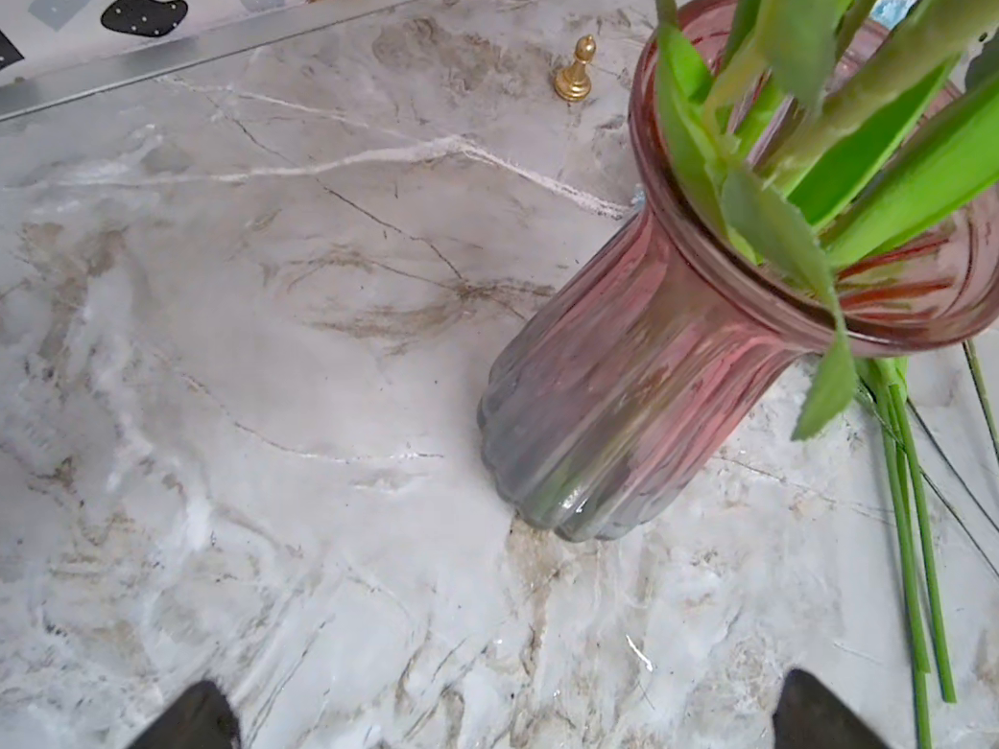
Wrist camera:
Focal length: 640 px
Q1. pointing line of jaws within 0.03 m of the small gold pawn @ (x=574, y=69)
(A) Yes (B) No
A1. (B)

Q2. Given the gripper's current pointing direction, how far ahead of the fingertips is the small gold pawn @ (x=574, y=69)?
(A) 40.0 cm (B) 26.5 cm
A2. (A)

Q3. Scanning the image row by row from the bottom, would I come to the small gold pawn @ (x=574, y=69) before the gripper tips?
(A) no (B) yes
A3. (A)

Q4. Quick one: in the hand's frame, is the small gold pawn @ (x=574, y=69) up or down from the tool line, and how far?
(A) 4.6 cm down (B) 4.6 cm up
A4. (B)

